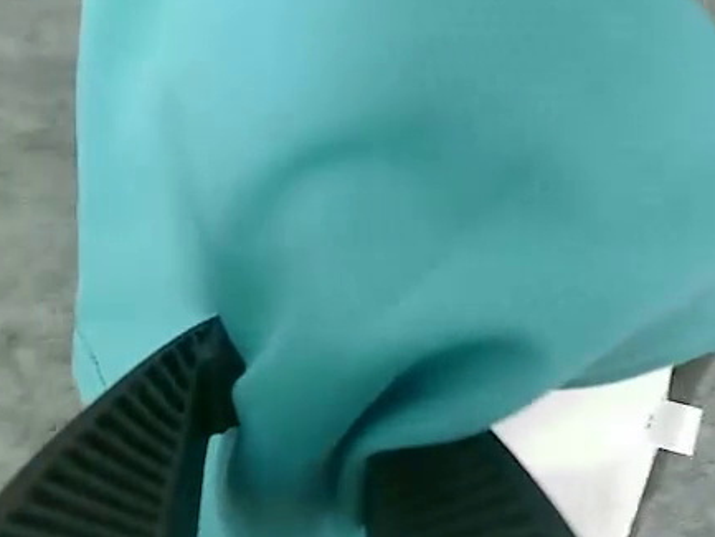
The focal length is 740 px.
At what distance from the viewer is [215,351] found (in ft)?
0.399

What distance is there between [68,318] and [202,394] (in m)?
0.156

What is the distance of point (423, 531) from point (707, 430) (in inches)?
8.89

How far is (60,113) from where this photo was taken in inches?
9.66

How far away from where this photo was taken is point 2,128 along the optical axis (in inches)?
9.60

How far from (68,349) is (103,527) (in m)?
0.179

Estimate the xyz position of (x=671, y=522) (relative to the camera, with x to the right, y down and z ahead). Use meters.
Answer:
(0.113, 0.091, 0.279)

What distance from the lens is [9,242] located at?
0.247 metres

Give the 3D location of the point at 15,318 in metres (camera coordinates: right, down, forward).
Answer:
(-0.114, 0.017, 0.249)

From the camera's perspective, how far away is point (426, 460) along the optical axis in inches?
3.93

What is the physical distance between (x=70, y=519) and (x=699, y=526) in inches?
10.17

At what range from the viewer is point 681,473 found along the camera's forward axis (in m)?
0.278

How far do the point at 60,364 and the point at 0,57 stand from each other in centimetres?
10.5

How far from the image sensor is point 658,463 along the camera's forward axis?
27.7cm

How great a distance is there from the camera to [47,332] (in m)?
0.250

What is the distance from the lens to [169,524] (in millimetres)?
89

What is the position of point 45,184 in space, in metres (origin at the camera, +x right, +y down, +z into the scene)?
(-0.105, -0.028, 0.246)
